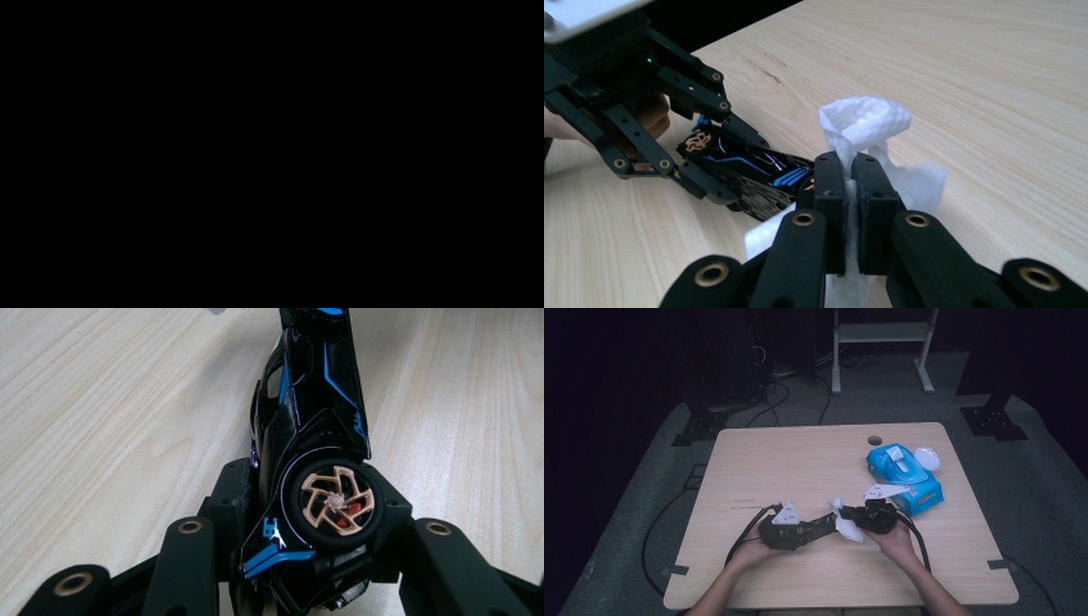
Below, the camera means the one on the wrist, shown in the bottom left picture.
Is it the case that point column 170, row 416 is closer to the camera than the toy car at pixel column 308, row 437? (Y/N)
N
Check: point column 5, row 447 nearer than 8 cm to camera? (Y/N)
N
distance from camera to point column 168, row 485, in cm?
Approximately 14 cm
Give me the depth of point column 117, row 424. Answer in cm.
Approximately 16 cm
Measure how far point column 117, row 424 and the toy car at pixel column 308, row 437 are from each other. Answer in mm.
Approximately 129 mm
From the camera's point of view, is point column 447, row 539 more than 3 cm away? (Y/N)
Y
